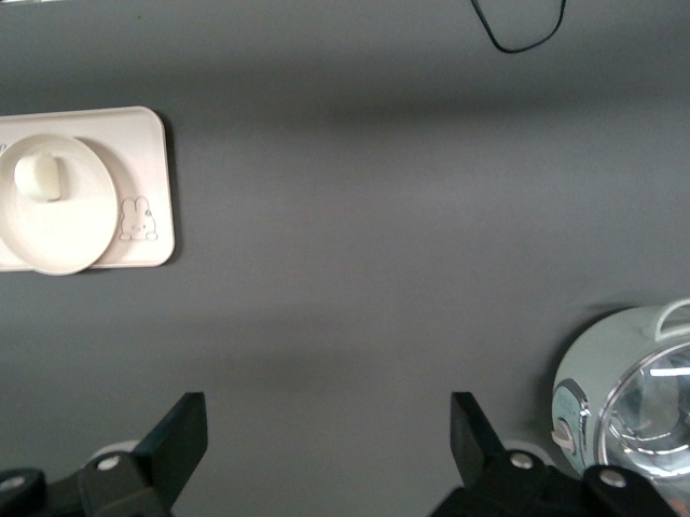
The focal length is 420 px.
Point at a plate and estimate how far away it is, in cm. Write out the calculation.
Location: (60, 236)
Edge pixels: (59, 135), (59, 274)
Apparent size = 274 − 135 = 139 px
True size ≈ 20.1 cm
Depth = focal length × true size ÷ apparent size = 420 × 20.1 ÷ 139 = 60.7 cm
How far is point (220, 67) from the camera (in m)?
0.562
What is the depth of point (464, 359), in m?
0.579
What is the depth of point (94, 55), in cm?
57.7
